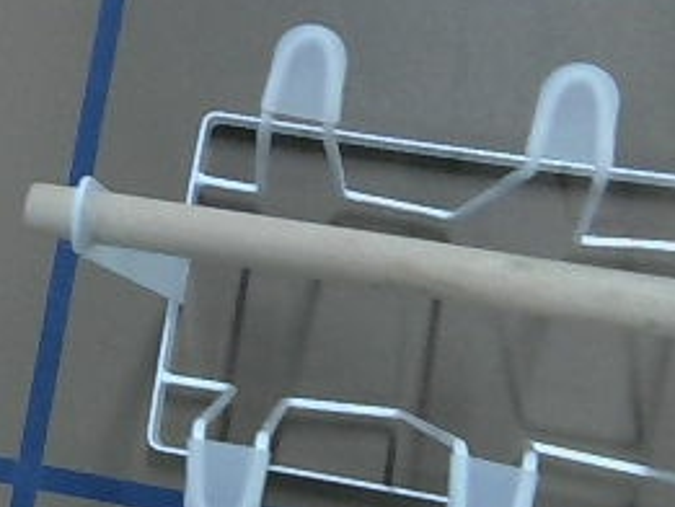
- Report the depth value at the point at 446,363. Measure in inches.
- 18.0 in
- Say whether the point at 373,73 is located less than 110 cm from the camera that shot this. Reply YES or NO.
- YES
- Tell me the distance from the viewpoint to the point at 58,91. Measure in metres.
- 0.478 m
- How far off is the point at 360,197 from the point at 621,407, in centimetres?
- 12.1 cm
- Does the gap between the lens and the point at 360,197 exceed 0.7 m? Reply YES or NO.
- NO
